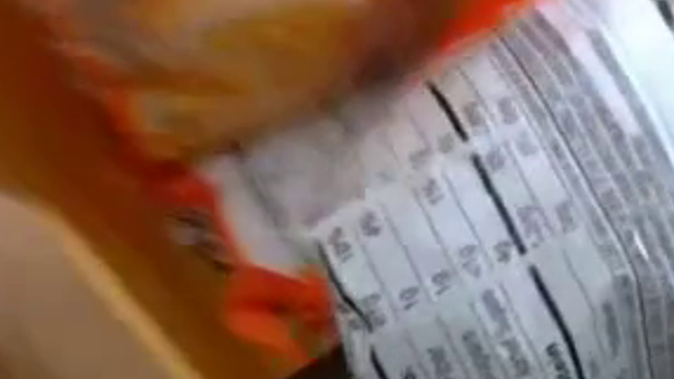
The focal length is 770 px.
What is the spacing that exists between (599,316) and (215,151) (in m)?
0.076

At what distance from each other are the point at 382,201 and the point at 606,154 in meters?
0.028

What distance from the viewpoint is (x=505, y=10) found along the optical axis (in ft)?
0.318

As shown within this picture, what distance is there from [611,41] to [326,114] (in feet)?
0.168

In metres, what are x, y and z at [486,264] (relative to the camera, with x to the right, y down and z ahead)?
(0.018, 0.009, 0.091)

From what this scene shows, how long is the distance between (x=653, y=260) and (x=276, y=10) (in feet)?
0.194

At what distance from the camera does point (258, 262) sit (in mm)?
140

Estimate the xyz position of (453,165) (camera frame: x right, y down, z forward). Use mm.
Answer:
(14, -3, 92)

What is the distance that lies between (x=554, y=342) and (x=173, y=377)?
0.133 meters

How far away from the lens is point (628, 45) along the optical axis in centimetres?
9.1

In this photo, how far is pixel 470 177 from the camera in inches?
3.60

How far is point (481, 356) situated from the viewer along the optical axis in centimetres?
9.2

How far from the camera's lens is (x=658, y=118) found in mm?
90

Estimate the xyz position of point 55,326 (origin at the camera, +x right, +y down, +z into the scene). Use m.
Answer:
(-0.067, 0.034, 0.199)

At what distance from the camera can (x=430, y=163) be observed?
93mm

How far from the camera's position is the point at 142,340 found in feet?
0.658

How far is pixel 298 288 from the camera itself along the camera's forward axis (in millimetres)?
137
